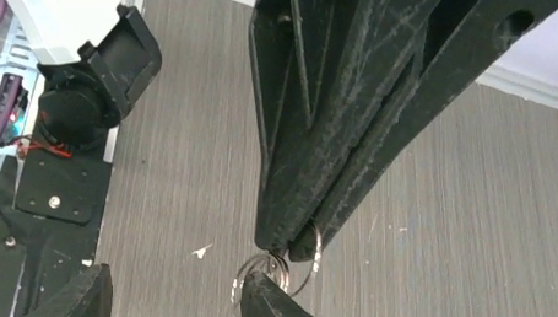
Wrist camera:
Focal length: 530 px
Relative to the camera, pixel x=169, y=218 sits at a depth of 20 in.
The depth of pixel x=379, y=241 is 24 in.
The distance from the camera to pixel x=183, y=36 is 24 in.
